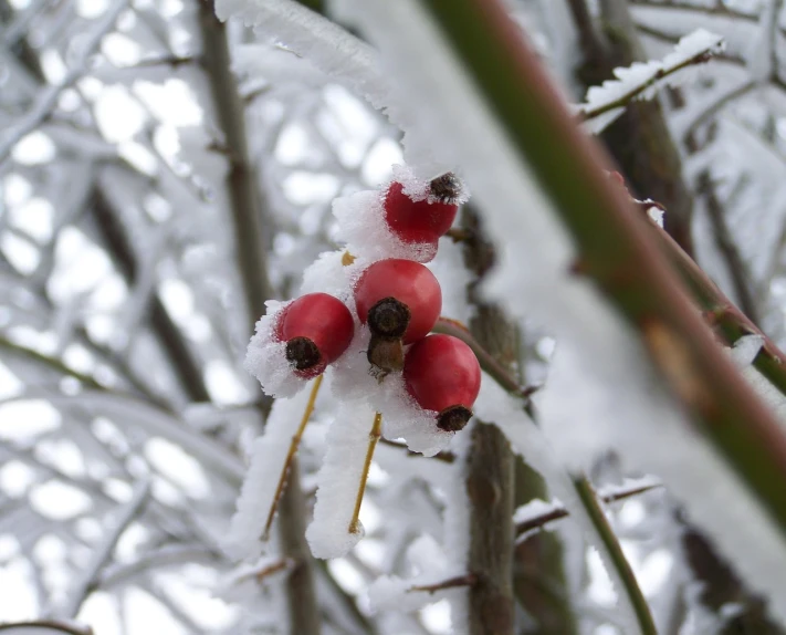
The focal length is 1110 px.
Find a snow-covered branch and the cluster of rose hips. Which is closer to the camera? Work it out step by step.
Snow-covered branch: pixel (646, 79), depth ≈ 18.9 cm
Cluster of rose hips: pixel (395, 312), depth ≈ 14.7 cm
Depths: 14.7 < 18.9
Closer to the camera: cluster of rose hips
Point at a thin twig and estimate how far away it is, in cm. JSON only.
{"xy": [291, 457], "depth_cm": 18.5}
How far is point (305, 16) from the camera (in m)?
0.138
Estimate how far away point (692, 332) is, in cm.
9.7
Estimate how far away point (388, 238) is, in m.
0.158
